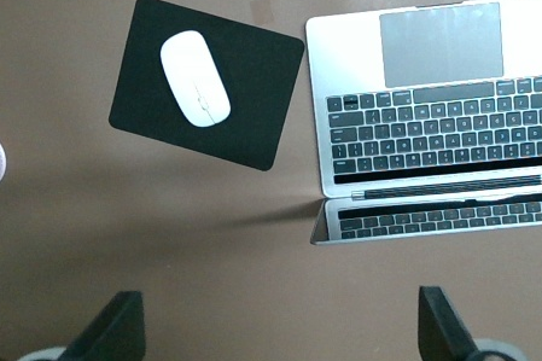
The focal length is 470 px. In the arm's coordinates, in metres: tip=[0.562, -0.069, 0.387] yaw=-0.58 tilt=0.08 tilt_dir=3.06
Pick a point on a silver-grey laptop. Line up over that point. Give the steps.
Silver-grey laptop: at (447, 104)
Where the gripper would land: (326, 134)
Error right in the image ≈ 0.138 m
Error up in the image ≈ 0.033 m
Image right, in the arm's axes = (cos(yaw), sin(yaw)) = (cos(-0.58), sin(-0.58)) = (0.836, -0.548)
Image up, in the arm's axes = (-sin(yaw), cos(yaw)) = (0.548, 0.836)
Move = error right × image right + error up × image up = 0.138 × (0.836, -0.548) + 0.033 × (0.548, 0.836) = (0.133, -0.048) m
Target = tip + move = (0.562, -0.069) + (0.133, -0.048) = (0.695, -0.117) m
Distance to move = √(0.133² + (-0.048)²) = 0.141 m
Already lined up (within 0.02 m)? 0.141 ≥ 0.02, so no
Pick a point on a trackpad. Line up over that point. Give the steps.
Trackpad: at (447, 44)
Where the gripper would land: (326, 134)
Error right in the image ≈ 0.137 m
Error up in the image ≈ 0.102 m
Image right, in the arm's axes = (cos(yaw), sin(yaw)) = (cos(-0.58), sin(-0.58)) = (0.836, -0.548)
Image up, in the arm's axes = (-sin(yaw), cos(yaw)) = (0.548, 0.836)
Move = error right × image right + error up × image up = 0.137 × (0.836, -0.548) + 0.102 × (0.548, 0.836) = (0.170, 0.010) m
Target = tip + move = (0.562, -0.069) + (0.170, 0.010) = (0.732, -0.059) m
Distance to move = √(0.170² + 0.010²) = 0.170 m
Already lined up (within 0.02 m)? 0.170 ≥ 0.02, so no
